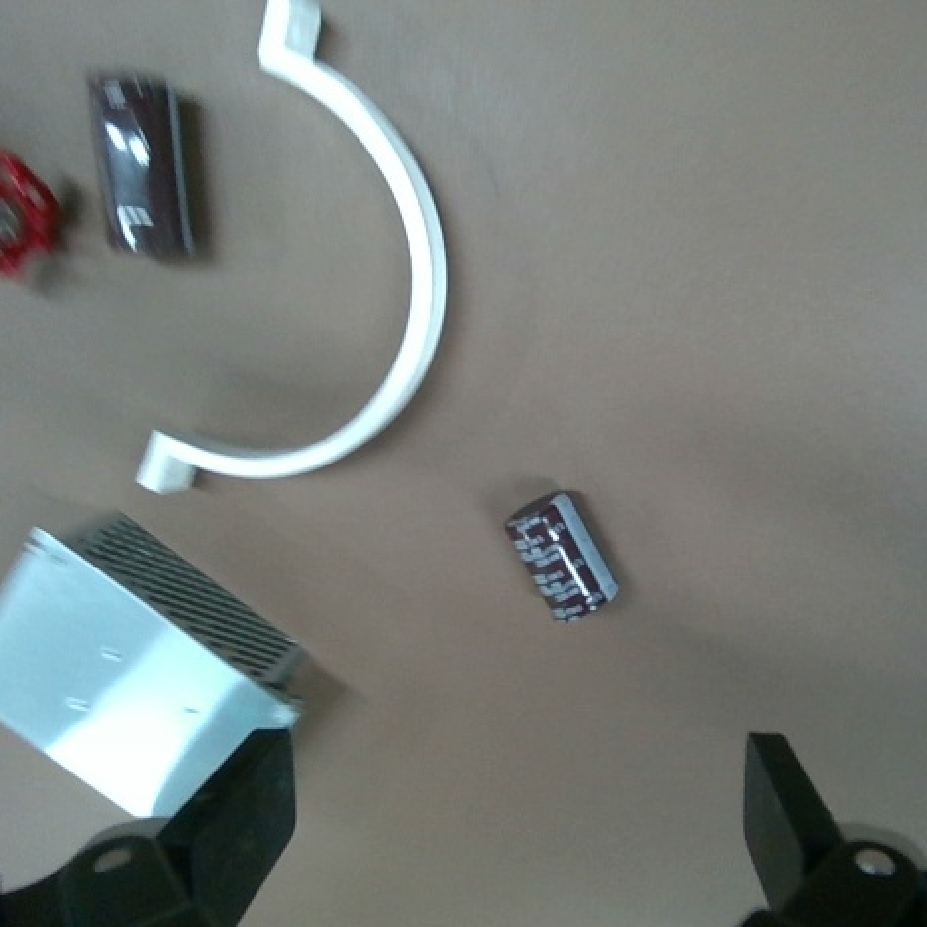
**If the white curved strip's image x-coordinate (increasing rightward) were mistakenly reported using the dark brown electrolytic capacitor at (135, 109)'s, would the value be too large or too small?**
too small

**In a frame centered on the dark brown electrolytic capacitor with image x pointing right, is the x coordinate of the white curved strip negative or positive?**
positive

